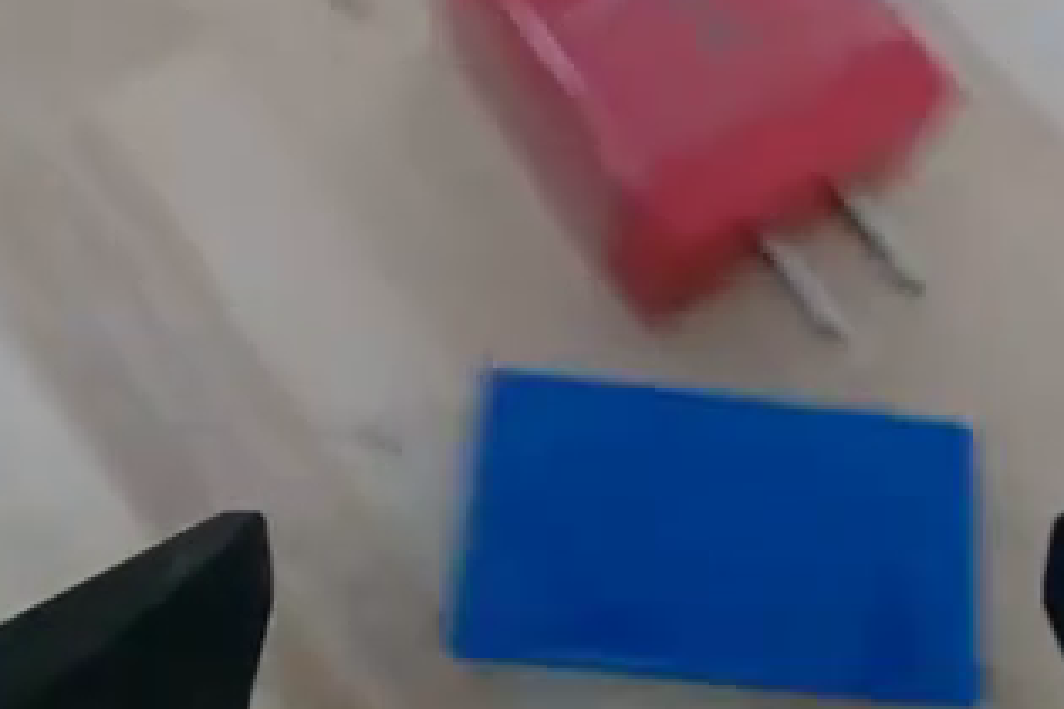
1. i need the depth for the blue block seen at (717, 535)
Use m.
0.121 meters from the camera.
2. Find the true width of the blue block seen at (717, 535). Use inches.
Something like 1.2 inches.
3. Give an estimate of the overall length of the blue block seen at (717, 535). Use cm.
I'd guess 5.6 centimeters.
